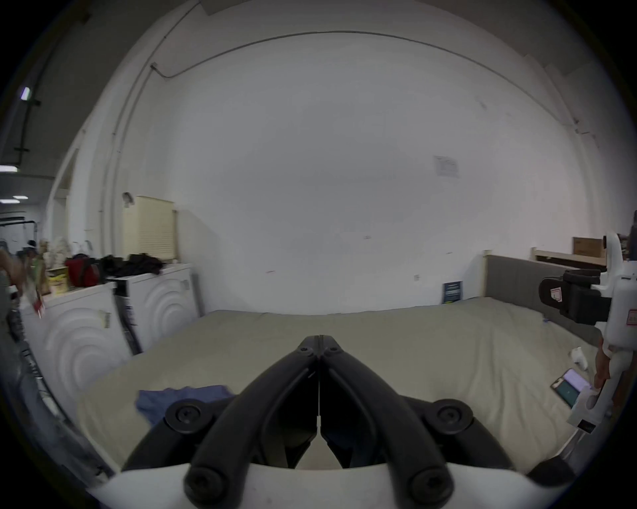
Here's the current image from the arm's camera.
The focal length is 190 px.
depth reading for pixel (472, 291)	1.09 metres
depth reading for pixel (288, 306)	1.29 metres
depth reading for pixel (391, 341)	0.72 metres
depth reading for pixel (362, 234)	1.18 metres
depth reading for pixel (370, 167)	1.13 metres
